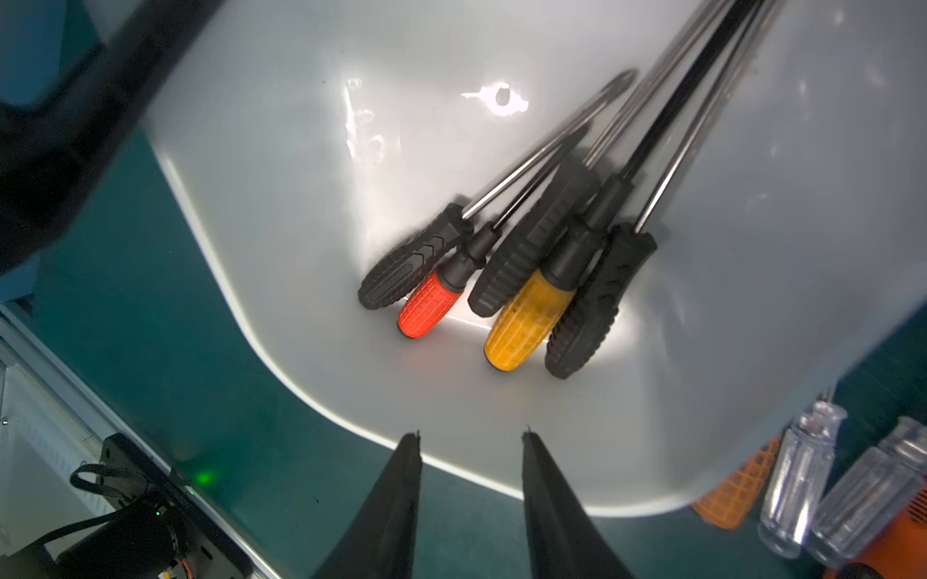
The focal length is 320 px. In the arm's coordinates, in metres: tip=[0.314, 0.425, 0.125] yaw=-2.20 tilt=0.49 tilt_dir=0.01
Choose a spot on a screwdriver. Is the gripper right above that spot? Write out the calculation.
Screwdriver: pixel (407, 264)
Where the gripper would land: (512, 388)
Error right in the picture ≈ -0.046 m
Error up in the picture ≈ 0.054 m
Picture right, in the arm's axes = (cos(yaw), sin(yaw)) = (cos(-2.20), sin(-2.20)) = (-0.589, -0.808)
Picture up, in the arm's axes = (-sin(yaw), cos(yaw)) = (0.808, -0.589)
Move = error right · picture right + error up · picture up = -0.046 · (-0.589, -0.808) + 0.054 · (0.808, -0.589) = (0.071, 0.005) m
Goal = tip + move = (0.314, 0.425) + (0.071, 0.005) = (0.385, 0.430) m
Length of the move = √(0.071² + 0.005²) = 0.071 m
Lined up (within 0.02 m)? 0.071 ≥ 0.02, so no
